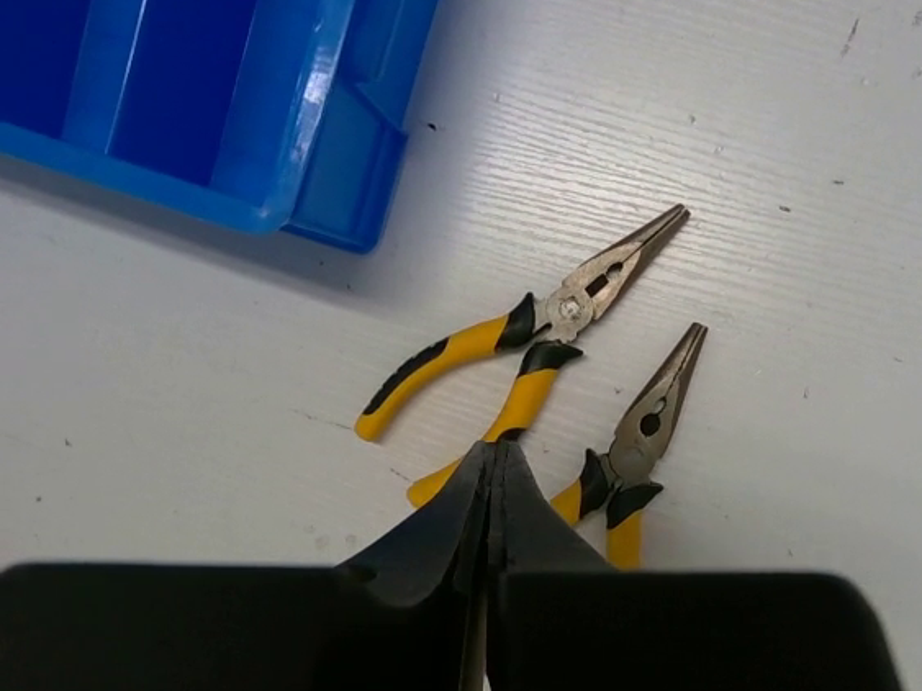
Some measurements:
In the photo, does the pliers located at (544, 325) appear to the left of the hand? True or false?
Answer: false
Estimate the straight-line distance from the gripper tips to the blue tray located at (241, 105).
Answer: approximately 23.3cm
